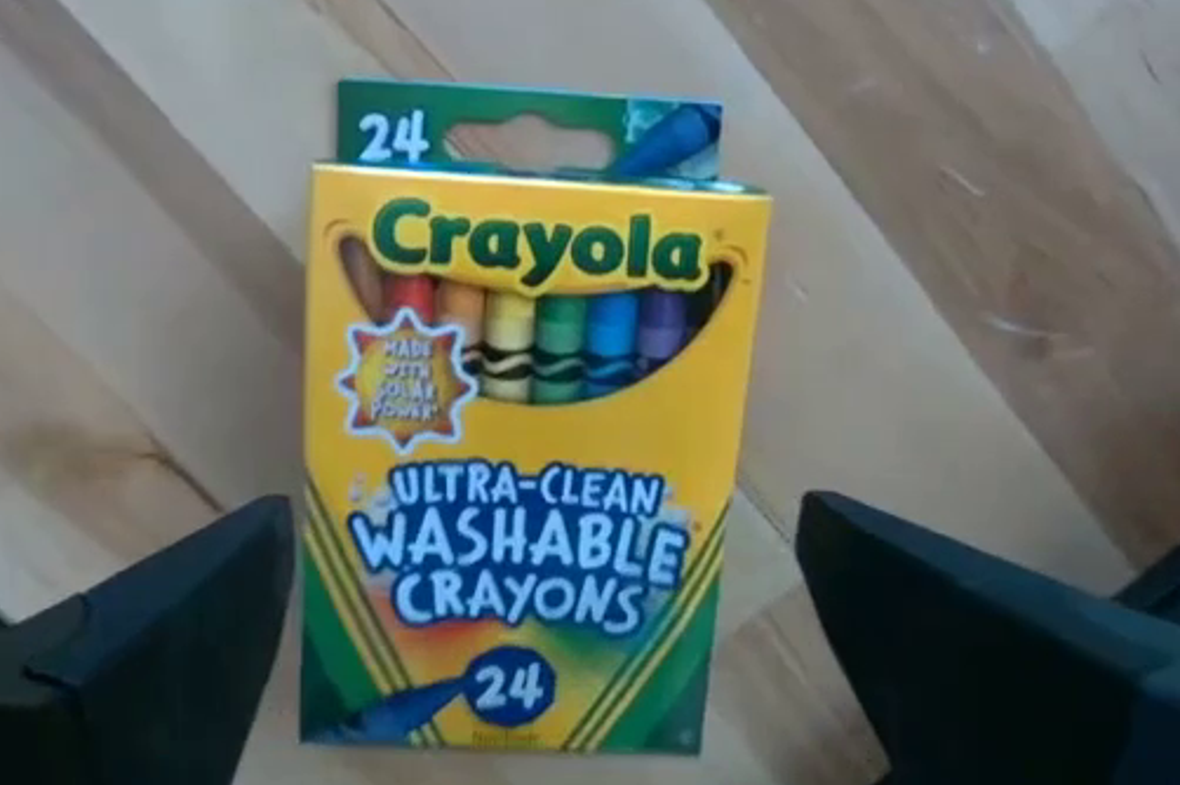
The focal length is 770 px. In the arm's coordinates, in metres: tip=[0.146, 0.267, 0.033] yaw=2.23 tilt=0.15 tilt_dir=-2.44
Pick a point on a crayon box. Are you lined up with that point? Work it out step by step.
Crayon box: pixel (530, 417)
Going straight down, the gripper lands at: (549, 497)
Offset right in the picture ≈ -0.003 m
Offset up in the picture ≈ 0.012 m
Picture right, in the arm's axes = (cos(yaw), sin(yaw)) = (cos(2.23), sin(2.23)) = (-0.612, 0.790)
Picture up, in the arm's axes = (-sin(yaw), cos(yaw)) = (-0.790, -0.612)
Move = offset right × picture right + offset up × picture up = -0.003 × (-0.612, 0.790) + 0.012 × (-0.790, -0.612) = (-0.008, -0.010) m
Goal = tip + move = (0.146, 0.267) + (-0.008, -0.010) = (0.138, 0.257) m
Distance to move = √((-0.008)² + (-0.010)²) = 0.013 m
Lined up (within 0.02 m)? 0.013 < 0.02, so yes
